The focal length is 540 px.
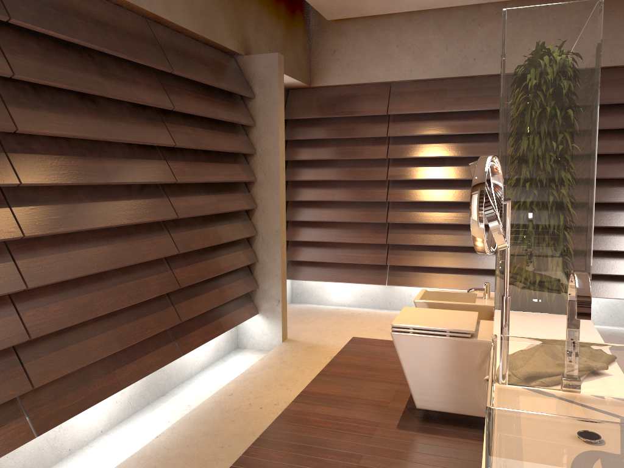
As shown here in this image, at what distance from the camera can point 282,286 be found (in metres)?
3.81

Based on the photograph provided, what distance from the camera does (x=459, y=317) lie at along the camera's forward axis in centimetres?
265

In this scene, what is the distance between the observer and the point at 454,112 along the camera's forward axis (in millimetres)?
4610

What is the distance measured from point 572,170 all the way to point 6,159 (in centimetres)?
210

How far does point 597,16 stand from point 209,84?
6.63ft

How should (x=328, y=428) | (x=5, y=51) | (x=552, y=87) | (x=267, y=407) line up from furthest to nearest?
(x=267, y=407)
(x=328, y=428)
(x=552, y=87)
(x=5, y=51)

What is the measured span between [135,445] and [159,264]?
89 centimetres

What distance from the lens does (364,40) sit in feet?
15.7

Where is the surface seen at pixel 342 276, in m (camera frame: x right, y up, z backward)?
(0.29, -0.39, -5.01)

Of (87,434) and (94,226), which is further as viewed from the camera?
(87,434)

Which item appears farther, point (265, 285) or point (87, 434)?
point (265, 285)

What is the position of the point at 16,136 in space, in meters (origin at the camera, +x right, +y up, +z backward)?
(-1.11, 0.36, -2.02)

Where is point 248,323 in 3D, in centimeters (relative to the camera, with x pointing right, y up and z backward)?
(-46, -65, -391)

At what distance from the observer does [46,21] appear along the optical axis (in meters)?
2.04

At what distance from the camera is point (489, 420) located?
814 mm

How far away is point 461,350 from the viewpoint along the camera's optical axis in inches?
96.4

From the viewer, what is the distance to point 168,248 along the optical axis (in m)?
2.82

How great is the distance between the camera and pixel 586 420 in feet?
2.52

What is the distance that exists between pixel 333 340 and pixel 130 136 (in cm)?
208

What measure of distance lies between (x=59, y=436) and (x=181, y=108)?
5.53 ft

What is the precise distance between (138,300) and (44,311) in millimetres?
525

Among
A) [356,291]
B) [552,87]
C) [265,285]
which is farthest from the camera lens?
[356,291]
